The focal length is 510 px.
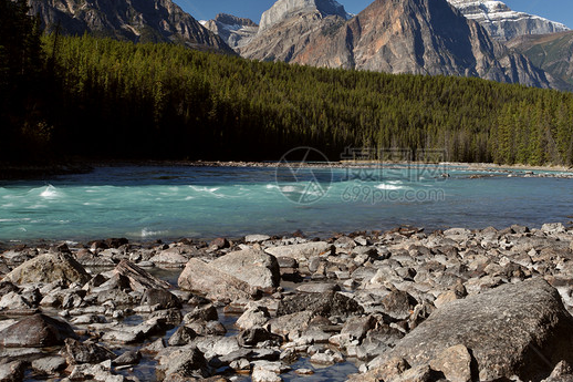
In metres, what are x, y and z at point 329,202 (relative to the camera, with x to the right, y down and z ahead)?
(2.55, 0.64, 29.76)

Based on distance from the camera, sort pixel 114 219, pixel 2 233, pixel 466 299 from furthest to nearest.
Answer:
pixel 114 219 > pixel 2 233 > pixel 466 299

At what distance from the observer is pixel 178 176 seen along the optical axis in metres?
54.0

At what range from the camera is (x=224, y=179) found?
165ft

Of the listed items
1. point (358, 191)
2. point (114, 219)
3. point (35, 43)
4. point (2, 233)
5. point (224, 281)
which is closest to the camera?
point (224, 281)

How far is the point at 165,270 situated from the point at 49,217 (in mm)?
11243

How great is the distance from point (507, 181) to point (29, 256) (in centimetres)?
5119

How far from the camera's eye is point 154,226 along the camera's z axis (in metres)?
19.5

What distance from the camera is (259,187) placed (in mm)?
39352

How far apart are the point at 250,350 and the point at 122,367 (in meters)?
1.46

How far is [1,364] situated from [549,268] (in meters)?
9.73

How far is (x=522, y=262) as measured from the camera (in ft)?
37.4

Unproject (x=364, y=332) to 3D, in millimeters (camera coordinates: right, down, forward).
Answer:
(1068, 1911, 6880)

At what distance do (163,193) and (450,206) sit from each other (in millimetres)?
17598

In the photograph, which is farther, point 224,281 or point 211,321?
point 224,281

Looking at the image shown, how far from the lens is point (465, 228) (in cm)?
1771

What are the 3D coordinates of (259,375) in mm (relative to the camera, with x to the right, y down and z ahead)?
(-272, 2031, 5797)

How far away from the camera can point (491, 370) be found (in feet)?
16.5

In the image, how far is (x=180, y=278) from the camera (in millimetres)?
10368

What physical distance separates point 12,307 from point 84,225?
36.3 feet

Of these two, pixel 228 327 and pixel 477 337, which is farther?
pixel 228 327

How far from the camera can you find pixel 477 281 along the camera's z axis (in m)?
9.17

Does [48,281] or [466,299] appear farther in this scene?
[48,281]
